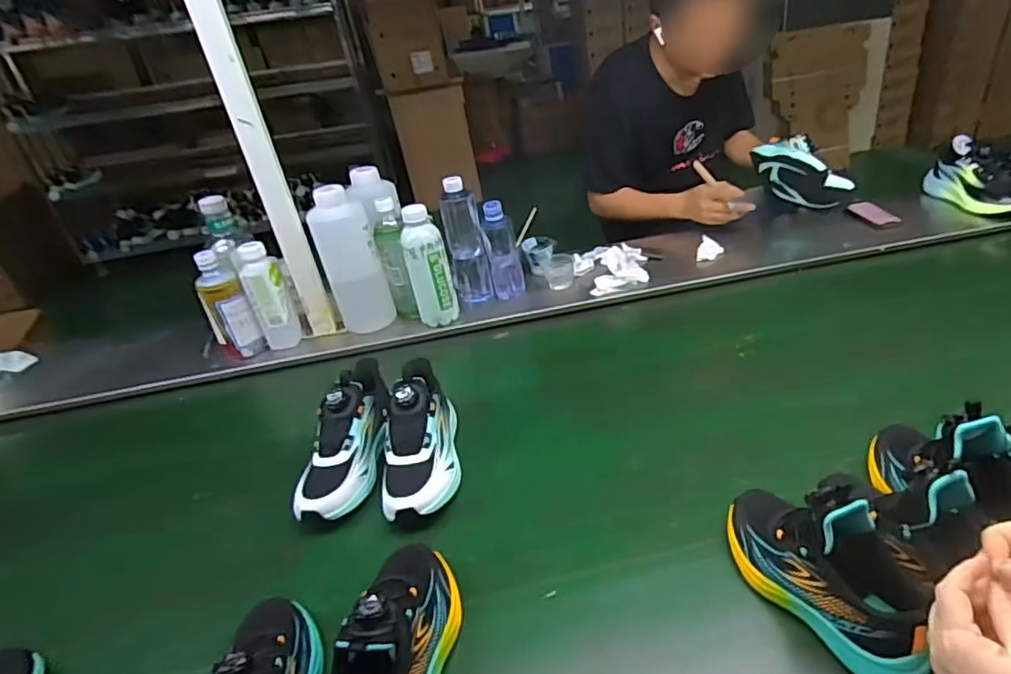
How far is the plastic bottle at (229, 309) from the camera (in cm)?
99.6
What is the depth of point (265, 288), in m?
0.99
